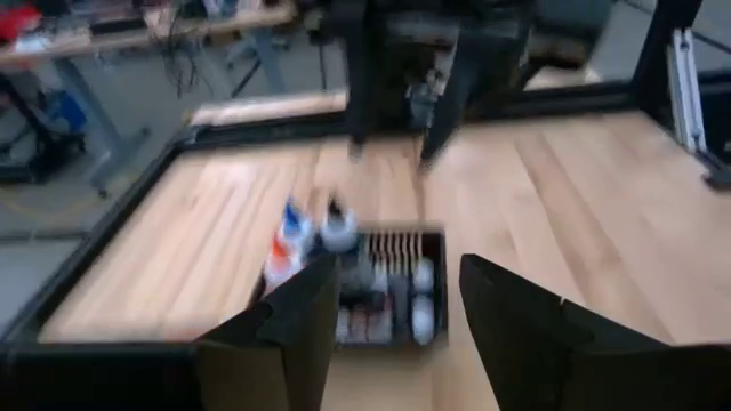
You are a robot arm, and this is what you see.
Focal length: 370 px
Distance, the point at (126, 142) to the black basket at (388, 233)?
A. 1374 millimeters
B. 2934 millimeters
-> B. 2934 millimeters
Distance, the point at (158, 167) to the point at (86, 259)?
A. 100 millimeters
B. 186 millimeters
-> B. 186 millimeters
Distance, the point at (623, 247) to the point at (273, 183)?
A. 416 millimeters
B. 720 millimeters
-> A. 416 millimeters
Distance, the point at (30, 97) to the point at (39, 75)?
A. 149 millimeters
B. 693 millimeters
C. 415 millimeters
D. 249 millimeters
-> D. 249 millimeters
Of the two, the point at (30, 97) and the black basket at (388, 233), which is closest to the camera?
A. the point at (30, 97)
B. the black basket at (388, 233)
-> B. the black basket at (388, 233)
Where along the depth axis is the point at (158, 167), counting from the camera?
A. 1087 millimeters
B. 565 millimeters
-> B. 565 millimeters
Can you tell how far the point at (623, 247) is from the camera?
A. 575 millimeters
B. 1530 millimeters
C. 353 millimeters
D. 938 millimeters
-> C. 353 millimeters
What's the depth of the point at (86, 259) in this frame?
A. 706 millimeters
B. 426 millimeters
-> B. 426 millimeters
